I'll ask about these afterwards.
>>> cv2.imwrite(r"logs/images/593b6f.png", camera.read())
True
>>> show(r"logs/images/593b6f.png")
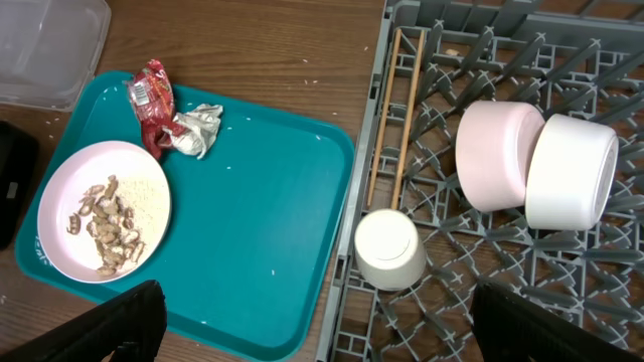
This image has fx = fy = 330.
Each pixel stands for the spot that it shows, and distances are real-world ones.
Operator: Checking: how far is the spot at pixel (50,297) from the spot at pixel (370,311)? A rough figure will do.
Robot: 42 centimetres
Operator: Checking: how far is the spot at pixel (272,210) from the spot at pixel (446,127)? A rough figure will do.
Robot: 25 centimetres
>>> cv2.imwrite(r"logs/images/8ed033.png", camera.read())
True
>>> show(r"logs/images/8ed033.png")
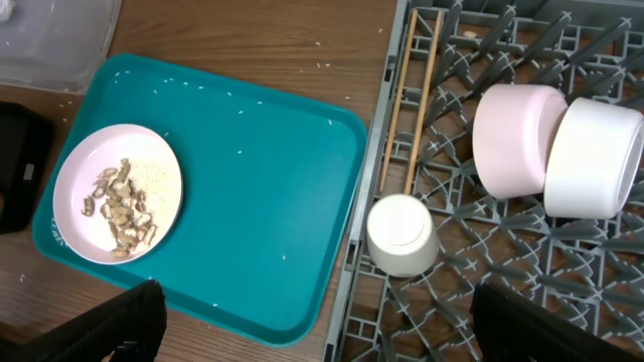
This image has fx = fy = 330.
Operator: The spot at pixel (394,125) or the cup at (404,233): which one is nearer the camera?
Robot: the cup at (404,233)
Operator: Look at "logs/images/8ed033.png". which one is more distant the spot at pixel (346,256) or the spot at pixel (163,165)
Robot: the spot at pixel (163,165)
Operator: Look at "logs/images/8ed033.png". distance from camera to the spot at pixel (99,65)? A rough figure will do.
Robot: 48 centimetres
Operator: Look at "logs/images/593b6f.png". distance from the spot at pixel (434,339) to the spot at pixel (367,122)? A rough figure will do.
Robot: 26 centimetres
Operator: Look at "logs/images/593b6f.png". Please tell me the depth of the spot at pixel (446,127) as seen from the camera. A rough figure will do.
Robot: 42 centimetres
